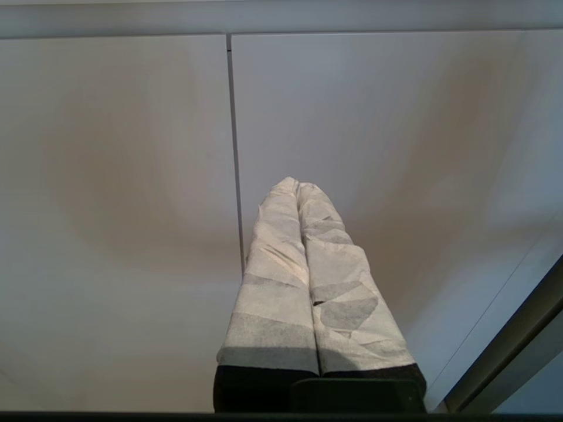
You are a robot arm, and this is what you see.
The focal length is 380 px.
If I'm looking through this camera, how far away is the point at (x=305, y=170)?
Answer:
45.9 centimeters from the camera.
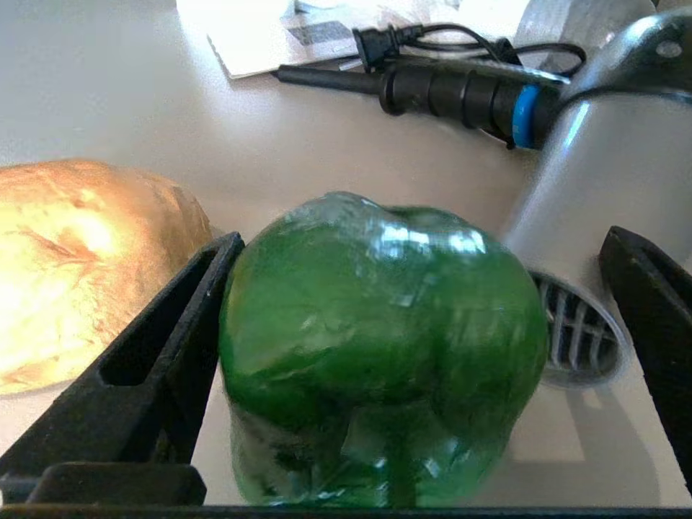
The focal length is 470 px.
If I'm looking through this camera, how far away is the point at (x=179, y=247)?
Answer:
15.3 centimeters from the camera.
